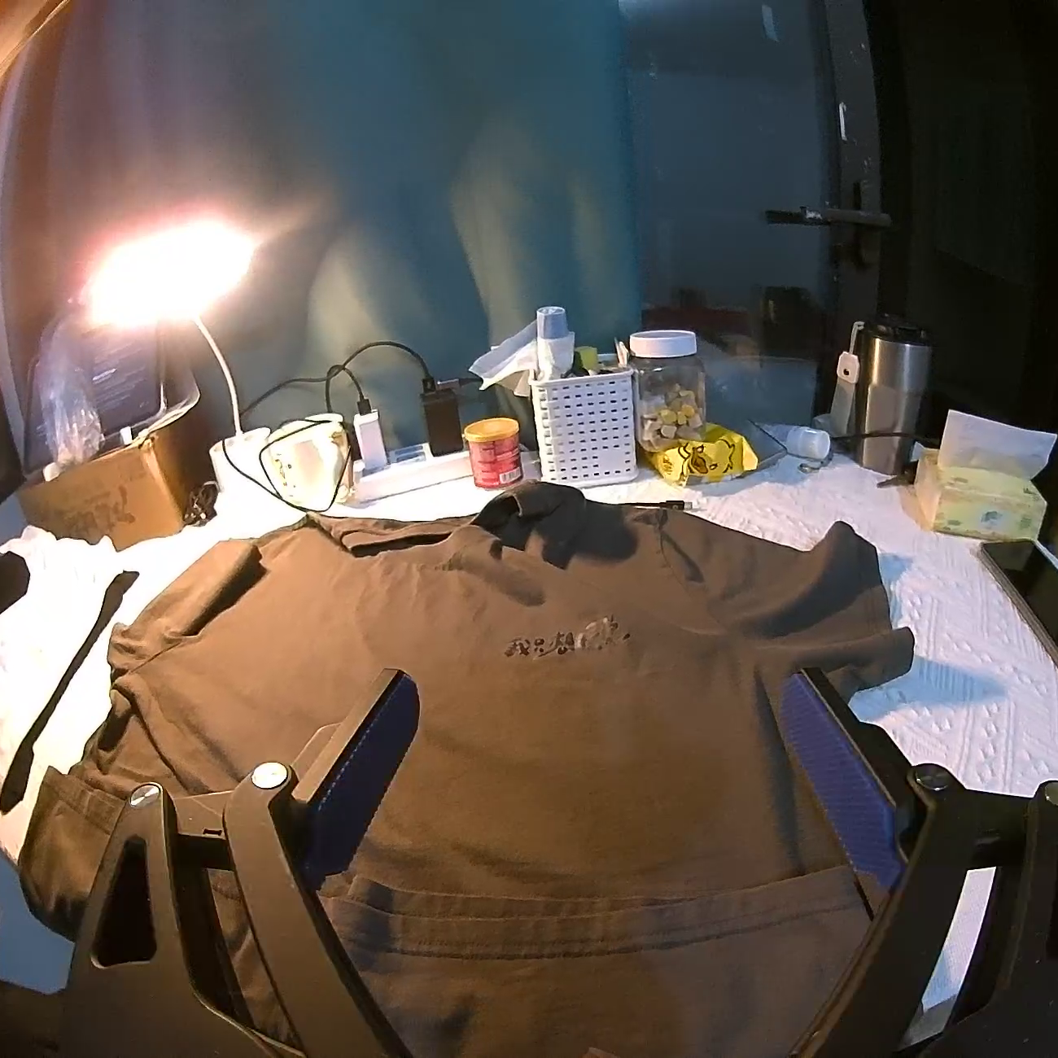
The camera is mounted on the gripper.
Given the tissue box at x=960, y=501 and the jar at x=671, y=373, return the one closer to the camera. The tissue box
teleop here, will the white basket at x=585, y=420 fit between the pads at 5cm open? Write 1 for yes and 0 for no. 0
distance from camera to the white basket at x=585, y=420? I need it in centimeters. 45.9cm
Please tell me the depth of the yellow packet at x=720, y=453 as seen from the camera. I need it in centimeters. 46.4cm
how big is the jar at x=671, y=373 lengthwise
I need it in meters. 0.107m
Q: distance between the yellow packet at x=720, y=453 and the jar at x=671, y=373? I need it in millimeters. 89mm
